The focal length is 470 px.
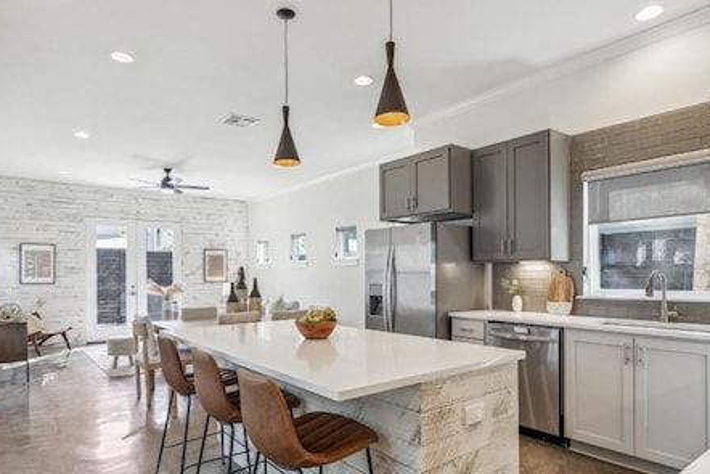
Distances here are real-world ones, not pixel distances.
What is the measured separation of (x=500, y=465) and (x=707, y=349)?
158 cm

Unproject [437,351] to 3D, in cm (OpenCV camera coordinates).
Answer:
(38, 54, 215)

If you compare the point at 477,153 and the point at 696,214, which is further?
the point at 477,153

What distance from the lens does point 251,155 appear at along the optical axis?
21.9 feet

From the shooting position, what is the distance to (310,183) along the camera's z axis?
8.38 metres

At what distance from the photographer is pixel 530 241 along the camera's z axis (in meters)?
3.85

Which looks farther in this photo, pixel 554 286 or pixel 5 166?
pixel 5 166

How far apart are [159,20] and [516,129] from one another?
10.0 feet

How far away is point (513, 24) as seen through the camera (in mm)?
3444

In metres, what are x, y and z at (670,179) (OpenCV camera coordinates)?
(2.24, -0.40, 3.42)

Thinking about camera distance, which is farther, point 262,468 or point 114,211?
point 114,211

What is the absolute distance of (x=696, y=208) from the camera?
329 cm

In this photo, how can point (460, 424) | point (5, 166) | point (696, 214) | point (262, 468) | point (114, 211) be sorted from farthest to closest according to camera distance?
point (114, 211) → point (5, 166) → point (696, 214) → point (262, 468) → point (460, 424)

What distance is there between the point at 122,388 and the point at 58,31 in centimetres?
365

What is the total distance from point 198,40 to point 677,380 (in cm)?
394

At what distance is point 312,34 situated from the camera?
3507mm

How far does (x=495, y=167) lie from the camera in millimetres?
4172

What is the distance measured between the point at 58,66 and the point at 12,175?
4.98 metres

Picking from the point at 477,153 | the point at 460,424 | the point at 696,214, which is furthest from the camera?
the point at 477,153

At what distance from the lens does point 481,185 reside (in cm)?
429

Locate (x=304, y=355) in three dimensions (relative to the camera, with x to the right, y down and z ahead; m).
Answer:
(-0.23, 0.55, 2.07)

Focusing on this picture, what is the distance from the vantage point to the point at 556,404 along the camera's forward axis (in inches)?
131

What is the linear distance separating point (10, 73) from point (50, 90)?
0.39m
